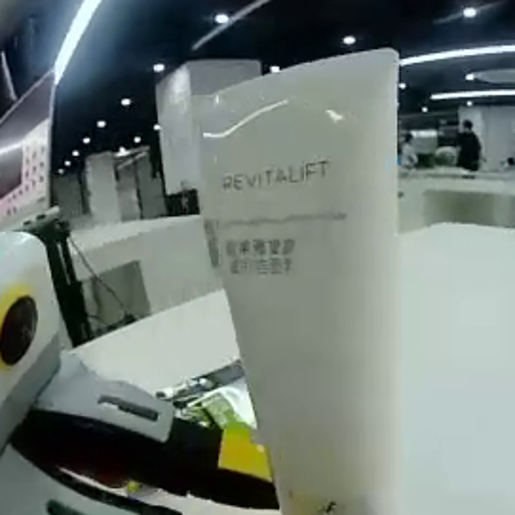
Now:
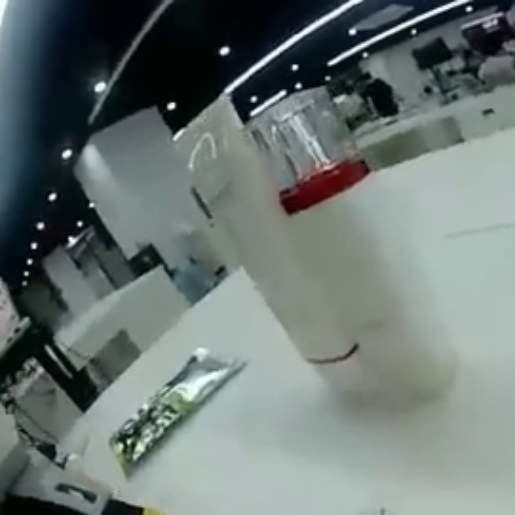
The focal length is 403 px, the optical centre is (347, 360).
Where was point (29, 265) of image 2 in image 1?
[73, 156]
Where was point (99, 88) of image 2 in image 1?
[220, 19]
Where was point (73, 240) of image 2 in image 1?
[123, 152]
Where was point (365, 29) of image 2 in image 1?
[482, 80]
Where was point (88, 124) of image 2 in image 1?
[191, 48]
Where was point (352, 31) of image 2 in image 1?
[470, 76]
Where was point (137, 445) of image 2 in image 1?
hidden
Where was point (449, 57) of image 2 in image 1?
out of view
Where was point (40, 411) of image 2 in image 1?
hidden
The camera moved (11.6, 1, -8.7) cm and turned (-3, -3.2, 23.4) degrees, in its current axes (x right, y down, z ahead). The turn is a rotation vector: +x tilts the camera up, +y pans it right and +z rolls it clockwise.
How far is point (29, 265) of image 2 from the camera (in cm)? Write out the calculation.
Same point in image 1: (73, 156)
Lens distortion: too large to triangulate
Depth by eye ≈ 405.4 cm
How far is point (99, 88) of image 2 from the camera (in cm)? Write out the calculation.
Same point in image 1: (220, 19)
Lens distortion: too large to triangulate
Depth by eye ≈ 282.3 cm
